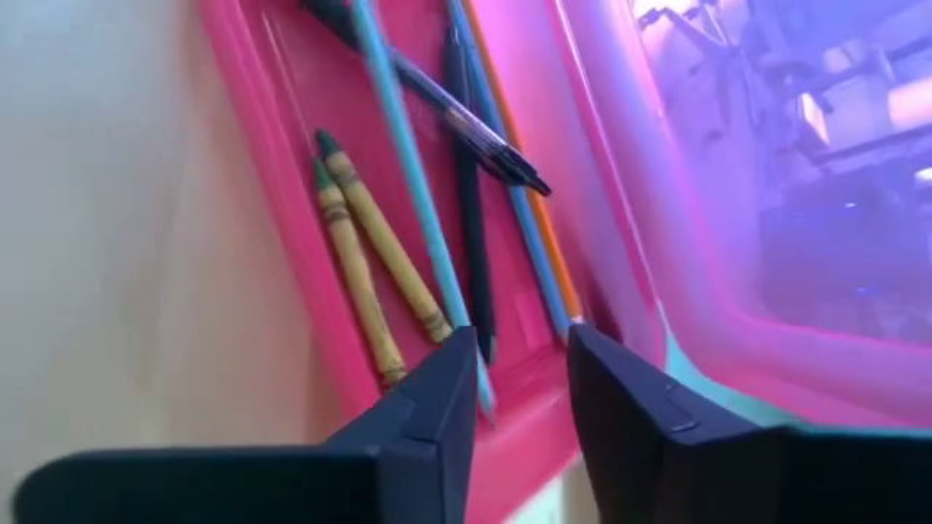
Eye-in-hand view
(1) What is the two-direction offset between the gripper axis and the yellow-green printed stick at (389, 364)?
[A] 39 millimetres to the left, then 32 millimetres down [B] 39 millimetres to the right, then 32 millimetres up [C] 39 millimetres to the left, then 32 millimetres up [D] 39 millimetres to the right, then 32 millimetres down
Solution: [A] 39 millimetres to the left, then 32 millimetres down
(2) Under 57 millimetres from my fingertips to the yellow-green crayon at (367, 211)?
[A] No [B] Yes
Solution: [A] No
(3) Forward gap along the tool axis between gripper tips and the black pen at (457, 73)?
[A] 66 millimetres [B] 126 millimetres
Solution: [B] 126 millimetres
(4) Which direction and how far sideways to align the fingertips with the black pen at (457, 73) in mm?
Solution: 18 millimetres to the left
